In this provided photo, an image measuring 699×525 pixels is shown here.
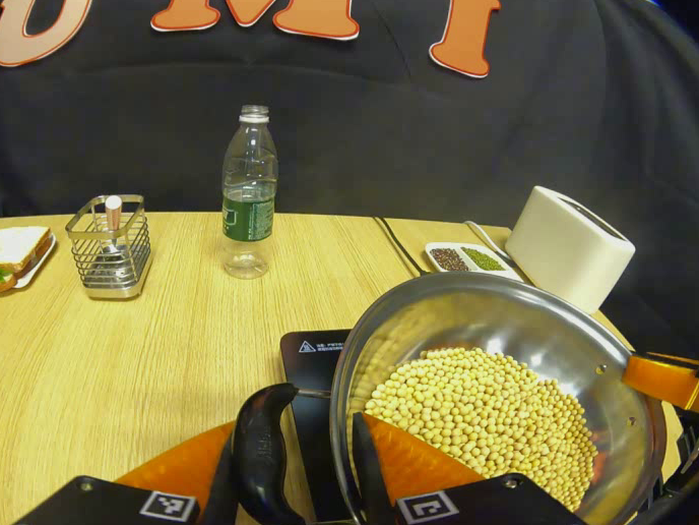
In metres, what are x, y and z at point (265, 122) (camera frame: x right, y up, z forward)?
(-0.084, 0.172, 0.312)

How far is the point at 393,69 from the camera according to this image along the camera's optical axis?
0.527 m

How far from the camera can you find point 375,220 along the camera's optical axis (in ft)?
2.053

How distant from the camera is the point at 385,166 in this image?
657 mm

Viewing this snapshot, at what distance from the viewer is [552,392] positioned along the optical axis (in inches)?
8.89

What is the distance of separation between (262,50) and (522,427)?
26.60 inches

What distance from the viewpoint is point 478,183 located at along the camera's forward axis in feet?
2.435

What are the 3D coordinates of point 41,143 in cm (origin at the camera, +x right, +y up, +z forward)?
(-60.8, 28.9, 39.1)

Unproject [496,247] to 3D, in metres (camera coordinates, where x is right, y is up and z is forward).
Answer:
(0.287, 0.033, 0.589)

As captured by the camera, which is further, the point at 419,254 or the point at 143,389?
the point at 419,254

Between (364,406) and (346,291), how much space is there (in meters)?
0.229

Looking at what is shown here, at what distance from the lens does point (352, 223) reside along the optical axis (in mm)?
594

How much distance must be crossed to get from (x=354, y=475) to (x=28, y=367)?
1.080 ft

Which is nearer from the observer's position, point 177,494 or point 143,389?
point 177,494

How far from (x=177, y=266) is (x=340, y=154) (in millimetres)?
400

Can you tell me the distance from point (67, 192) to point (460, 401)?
0.782 metres

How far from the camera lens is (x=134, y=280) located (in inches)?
12.32

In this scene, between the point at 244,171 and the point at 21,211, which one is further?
the point at 21,211

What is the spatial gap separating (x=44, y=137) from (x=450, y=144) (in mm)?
871

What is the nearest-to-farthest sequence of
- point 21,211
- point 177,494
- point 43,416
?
point 177,494, point 43,416, point 21,211

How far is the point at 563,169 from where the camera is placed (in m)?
0.758

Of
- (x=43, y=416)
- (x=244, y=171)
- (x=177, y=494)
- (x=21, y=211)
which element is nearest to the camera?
(x=177, y=494)

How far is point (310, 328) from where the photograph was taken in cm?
34.5
